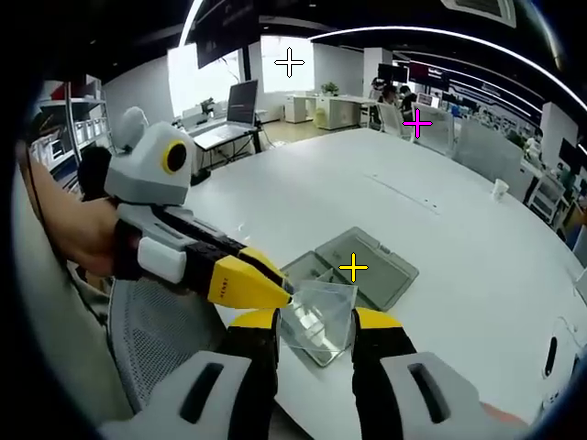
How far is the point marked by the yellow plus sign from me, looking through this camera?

33.1 cm

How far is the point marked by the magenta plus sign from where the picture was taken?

147.3 cm

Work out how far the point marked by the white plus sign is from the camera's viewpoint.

352.7 cm

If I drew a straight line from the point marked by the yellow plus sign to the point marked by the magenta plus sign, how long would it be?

183.5 cm

